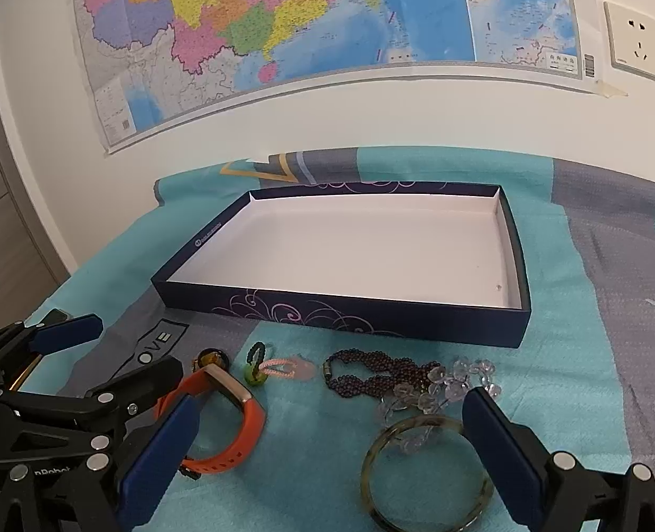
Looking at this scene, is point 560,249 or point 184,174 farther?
point 184,174

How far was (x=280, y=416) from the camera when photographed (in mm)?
167

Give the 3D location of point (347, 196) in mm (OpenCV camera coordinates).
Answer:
(22, -78, 354)

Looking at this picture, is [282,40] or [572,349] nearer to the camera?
[572,349]

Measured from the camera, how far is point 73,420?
0.269ft

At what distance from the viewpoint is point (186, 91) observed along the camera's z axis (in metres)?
0.465

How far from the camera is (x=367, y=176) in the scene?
418 mm

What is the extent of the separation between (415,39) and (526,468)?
16.24 inches

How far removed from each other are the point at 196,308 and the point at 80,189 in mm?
903

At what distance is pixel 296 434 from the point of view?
0.155 m

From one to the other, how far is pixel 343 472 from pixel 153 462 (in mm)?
99

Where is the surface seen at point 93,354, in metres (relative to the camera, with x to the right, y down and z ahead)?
(-0.223, 0.077, 0.240)

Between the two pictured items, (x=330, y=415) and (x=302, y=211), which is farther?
(x=302, y=211)

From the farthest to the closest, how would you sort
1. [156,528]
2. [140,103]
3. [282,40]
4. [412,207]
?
1. [140,103]
2. [282,40]
3. [412,207]
4. [156,528]

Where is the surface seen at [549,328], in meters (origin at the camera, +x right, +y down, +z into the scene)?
(0.146, 0.037, 0.174)

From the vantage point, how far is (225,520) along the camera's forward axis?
11.7cm

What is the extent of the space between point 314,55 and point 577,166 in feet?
1.179

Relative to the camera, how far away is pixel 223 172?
1.678 feet

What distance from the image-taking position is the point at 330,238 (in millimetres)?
313

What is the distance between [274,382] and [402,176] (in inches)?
12.18

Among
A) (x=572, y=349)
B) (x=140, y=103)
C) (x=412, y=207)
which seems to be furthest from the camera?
(x=140, y=103)

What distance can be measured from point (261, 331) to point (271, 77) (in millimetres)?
369

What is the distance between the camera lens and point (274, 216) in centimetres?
37.9
